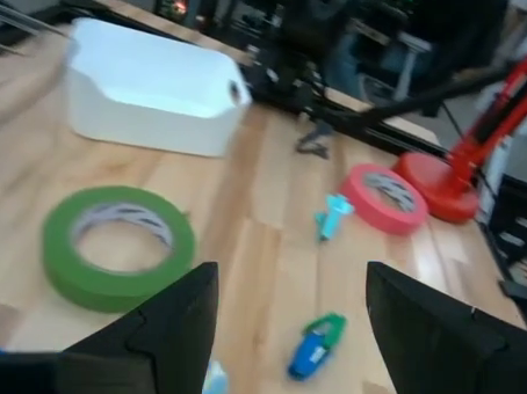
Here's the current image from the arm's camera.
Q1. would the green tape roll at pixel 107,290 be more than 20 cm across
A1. No.

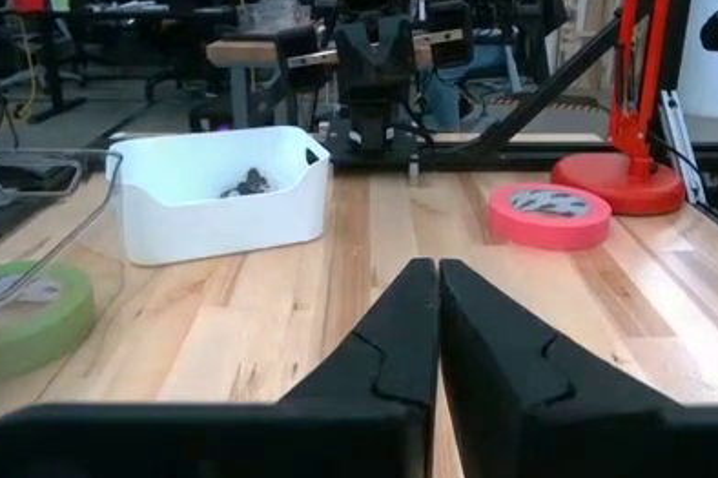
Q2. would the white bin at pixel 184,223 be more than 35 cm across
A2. No.

